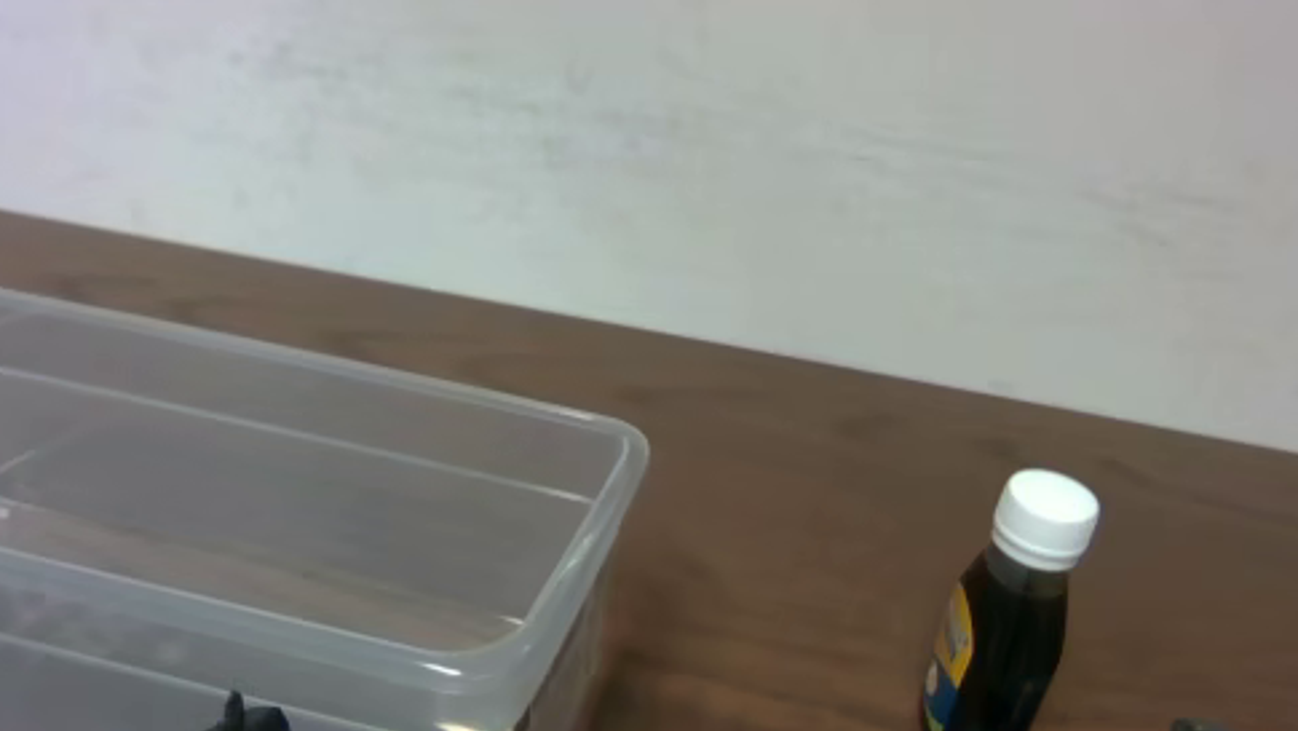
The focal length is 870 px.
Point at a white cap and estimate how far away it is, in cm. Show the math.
Position in the image: (1047, 507)
Edges: (1029, 566), (1060, 475)
Size in pixels = √((1060 − 1029)² + (566 − 475)²) = 96 px
Real size ≈ 3.1 cm
Depth = focal length × real size / size in pixels = 870 × 3.1 / 96 = 28.1 cm
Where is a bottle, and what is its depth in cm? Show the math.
Position in the image: (1002, 630)
Edges: (948, 602), (1062, 643)
Size in pixels = √((1062 − 948)² + (643 − 602)²) = 121 px
Real size ≈ 3.9 cm
Depth = focal length × real size / size in pixels = 870 × 3.9 / 121 = 28.0 cm
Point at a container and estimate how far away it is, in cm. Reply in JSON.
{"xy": [199, 512], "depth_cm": 35.1}
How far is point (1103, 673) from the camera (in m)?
0.379
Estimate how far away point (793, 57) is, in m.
0.515
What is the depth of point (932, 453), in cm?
53.2
